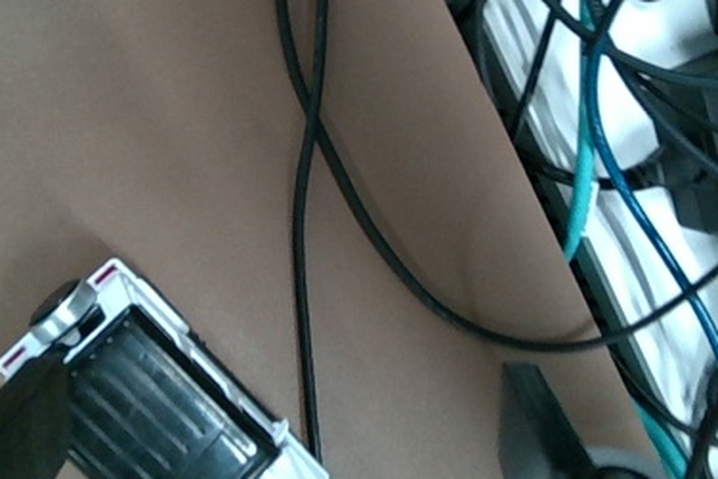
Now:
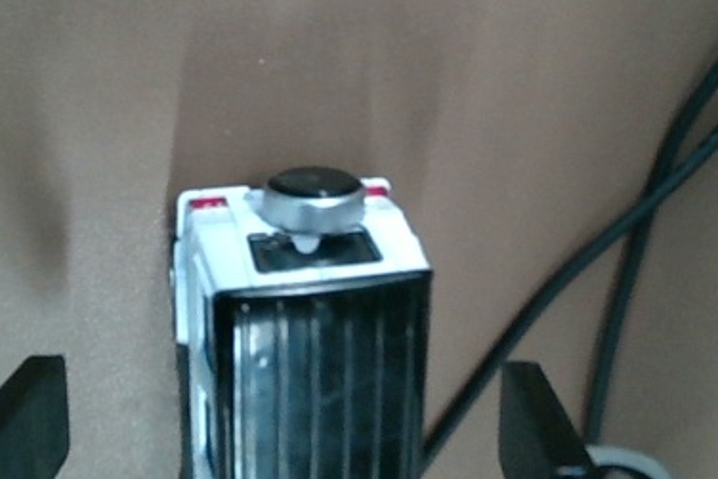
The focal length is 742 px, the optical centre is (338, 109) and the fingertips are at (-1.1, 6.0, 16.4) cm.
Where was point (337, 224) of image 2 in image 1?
[80, 314]
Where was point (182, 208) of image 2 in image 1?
[2, 370]
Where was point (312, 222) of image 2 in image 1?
[64, 324]
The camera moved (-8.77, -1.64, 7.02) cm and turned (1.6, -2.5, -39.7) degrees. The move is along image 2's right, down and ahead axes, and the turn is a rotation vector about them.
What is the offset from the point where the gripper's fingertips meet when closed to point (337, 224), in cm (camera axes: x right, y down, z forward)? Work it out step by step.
Match in image 1: (80, 314)
Lens distortion: small
With the camera's turn undone = (80, 314) rotated by (-1.6, 2.5, 39.7) degrees = (36, 132)
Parallax in x = 36 - 337 = -301 px
Pixels from centre = 36 - 338 = -302 px
Depth = (focal length * move right - pixels from centre * move ahead) / parallax = (742 * (-8.77) - (-302) * 7.02) / (-301) = (-6507.34 - (-2120.04)) / (-301) = -4387.3 / (-301) = 14.6 cm
Right of the camera = (x - centre x) * depth / focal length = (337 - 338) * 14.6 / 742 = 0.0 cm
Down from the camera = (y - centre y) * depth / focal length = (224 - 109) * 14.6 / 742 = 2.3 cm
Offset = (right, down, depth) - fingertips = (0.0, 2.3, 14.6) - (-1.1, 6.0, 16.4) = (1.1, -3.7, -1.8) cm
Between the fingers? no
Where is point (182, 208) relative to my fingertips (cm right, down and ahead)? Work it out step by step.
Match in image 1: (2, 370)
Lens distortion: small
With the camera's turn undone = (2, 370) rotated by (-1.6, 2.5, 39.7) degrees = (-57, 125)
Parallax in x = -57 - 182 = -239 px
Pixels from centre = -57 - 338 = -395 px
Depth = (focal length * move right - pixels from centre * move ahead) / parallax = (742 * (-8.77) - (-395) * 7.02) / (-239) = (-6507.34 - (-2772.9)) / (-239) = -3734.44 / (-239) = 15.6 cm
Right of the camera = (x - centre x) * depth / focal length = (182 - 338) * 15.6 / 742 = -3.3 cm
Down from the camera = (y - centre y) * depth / focal length = (208 - 109) * 15.6 / 742 = 2.1 cm
Offset = (right, down, depth) - fingertips = (-3.3, 2.1, 15.6) - (-1.1, 6.0, 16.4) = (-2.2, -3.9, -0.8) cm
Between the fingers? no
